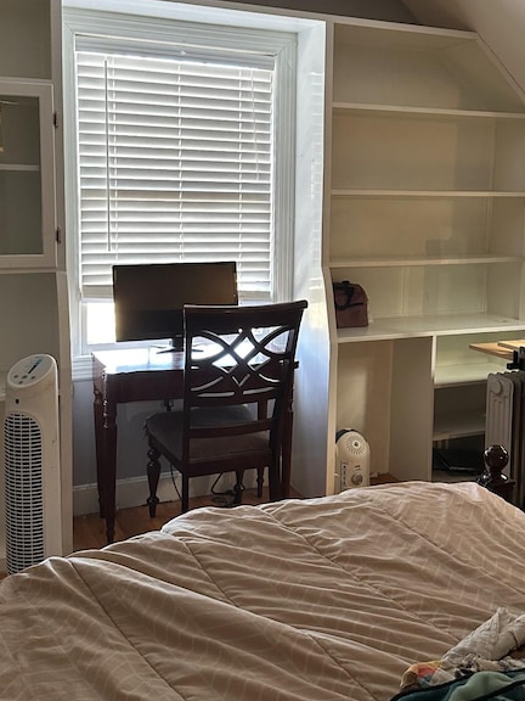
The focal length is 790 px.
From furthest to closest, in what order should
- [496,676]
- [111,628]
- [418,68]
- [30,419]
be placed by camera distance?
[418,68], [30,419], [111,628], [496,676]

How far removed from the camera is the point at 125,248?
135 inches

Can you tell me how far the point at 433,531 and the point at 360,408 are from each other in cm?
220

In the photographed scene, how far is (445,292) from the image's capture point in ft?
13.3

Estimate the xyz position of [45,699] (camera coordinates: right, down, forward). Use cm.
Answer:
(-33, 53, 125)

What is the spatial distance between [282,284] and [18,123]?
146 centimetres

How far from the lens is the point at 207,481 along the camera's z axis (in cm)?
375

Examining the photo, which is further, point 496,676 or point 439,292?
point 439,292

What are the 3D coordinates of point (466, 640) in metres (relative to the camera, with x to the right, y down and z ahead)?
(0.33, 0.47, 1.32)

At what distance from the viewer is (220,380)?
116 inches

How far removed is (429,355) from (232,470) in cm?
115

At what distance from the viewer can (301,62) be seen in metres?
3.47

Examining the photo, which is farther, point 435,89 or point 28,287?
point 435,89

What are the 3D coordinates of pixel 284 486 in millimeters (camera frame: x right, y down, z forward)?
(91, 541, 3224)

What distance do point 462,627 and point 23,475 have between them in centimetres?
151

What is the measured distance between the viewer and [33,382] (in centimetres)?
246

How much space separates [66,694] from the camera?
4.15ft

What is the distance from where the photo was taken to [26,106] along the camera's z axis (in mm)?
2760

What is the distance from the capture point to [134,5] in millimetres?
3022

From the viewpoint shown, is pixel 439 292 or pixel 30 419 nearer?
pixel 30 419

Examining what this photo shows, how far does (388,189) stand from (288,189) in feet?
1.55

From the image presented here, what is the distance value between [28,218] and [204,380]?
0.88m

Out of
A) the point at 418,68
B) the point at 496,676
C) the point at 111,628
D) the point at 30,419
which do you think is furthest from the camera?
the point at 418,68
